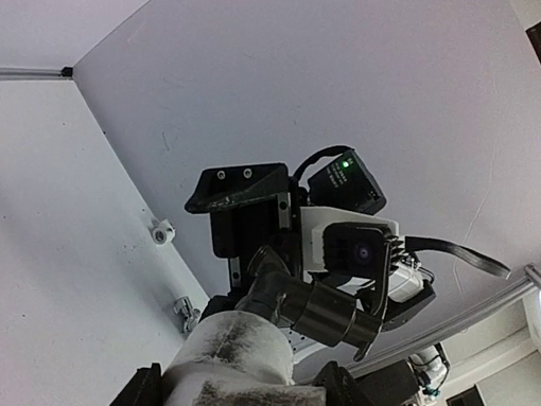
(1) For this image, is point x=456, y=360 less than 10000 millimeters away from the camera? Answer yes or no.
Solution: yes
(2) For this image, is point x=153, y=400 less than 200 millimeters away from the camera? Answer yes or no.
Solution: yes
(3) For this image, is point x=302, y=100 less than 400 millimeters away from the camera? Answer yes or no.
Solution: no
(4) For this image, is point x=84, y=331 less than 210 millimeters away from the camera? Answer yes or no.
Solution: no
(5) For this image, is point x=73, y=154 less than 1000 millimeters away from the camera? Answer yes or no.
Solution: yes
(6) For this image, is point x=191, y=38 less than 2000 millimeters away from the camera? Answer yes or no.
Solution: yes
